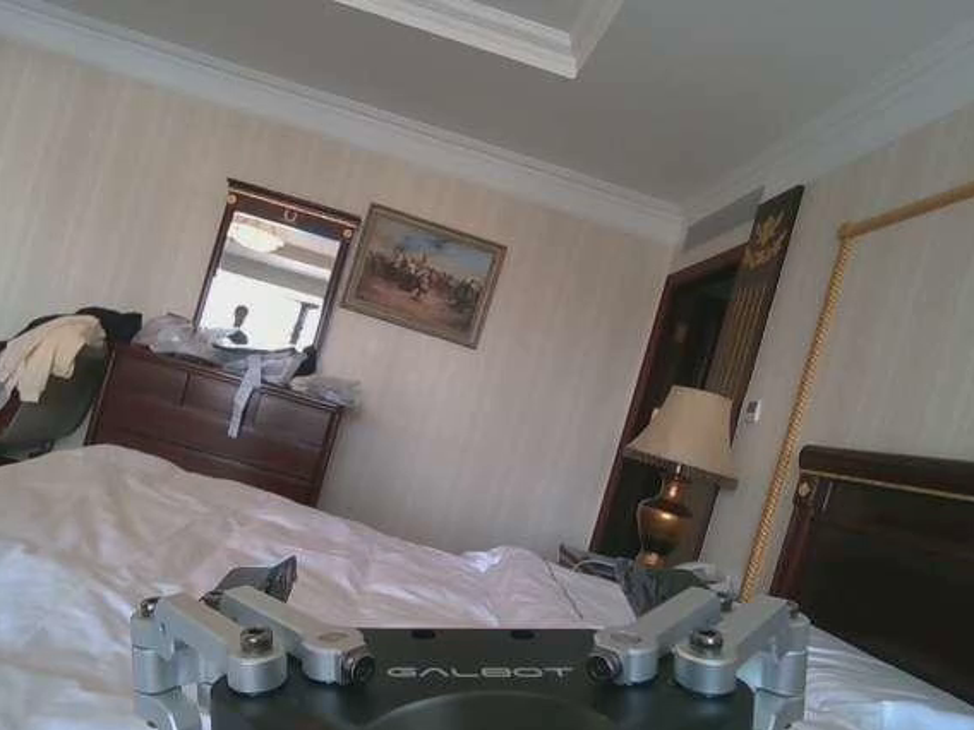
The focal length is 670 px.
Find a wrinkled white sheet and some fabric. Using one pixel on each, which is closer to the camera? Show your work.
Wrinkled white sheet: at (18, 569), depth: about 84.3 cm
Fabric: at (42, 352), depth: about 292.6 cm
Depths: 84.3 < 292.6
Closer to the camera: wrinkled white sheet
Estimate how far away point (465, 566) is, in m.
1.805
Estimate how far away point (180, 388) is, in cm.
326.9
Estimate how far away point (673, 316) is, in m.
3.804
